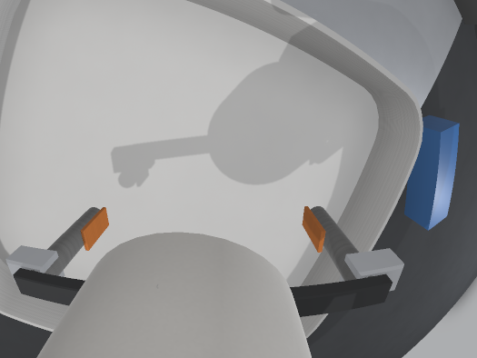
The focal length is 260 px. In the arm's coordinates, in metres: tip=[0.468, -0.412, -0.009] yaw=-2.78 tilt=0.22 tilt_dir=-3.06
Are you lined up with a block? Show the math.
Block: pixel (432, 173)
Going straight down, the gripper lands at: (192, 183)
Gap right in the picture ≈ 0.215 m
Gap up in the picture ≈ -0.001 m
Picture right, in the arm's axes = (cos(yaw), sin(yaw)) = (cos(-2.78), sin(-2.78)) = (-0.935, -0.354)
Picture up, in the arm's axes = (-sin(yaw), cos(yaw)) = (0.354, -0.935)
Move = gap right · picture right + gap up · picture up = 0.215 · (-0.935, -0.354) + (-0.001) · (0.354, -0.935) = (-0.201, -0.075) m
Target = tip + move = (0.468, -0.412) + (-0.201, -0.075) = (0.267, -0.487) m
Distance to move = √((-0.201)² + (-0.075)²) = 0.215 m
Lined up (within 0.02 m)? 0.215 ≥ 0.02, so no
